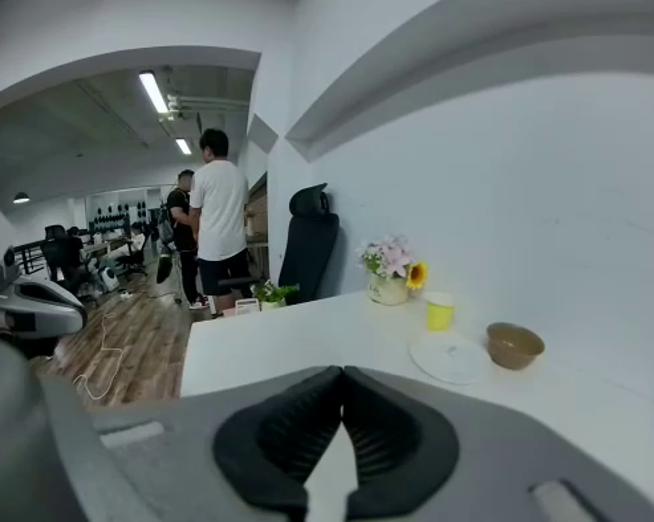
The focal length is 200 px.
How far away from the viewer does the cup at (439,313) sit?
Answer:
37.2cm
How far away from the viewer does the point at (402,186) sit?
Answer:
57.7cm
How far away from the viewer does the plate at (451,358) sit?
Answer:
29.8cm
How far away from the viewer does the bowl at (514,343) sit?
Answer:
28.3cm
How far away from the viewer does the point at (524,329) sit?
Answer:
28.0cm
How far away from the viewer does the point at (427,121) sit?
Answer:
45.4cm
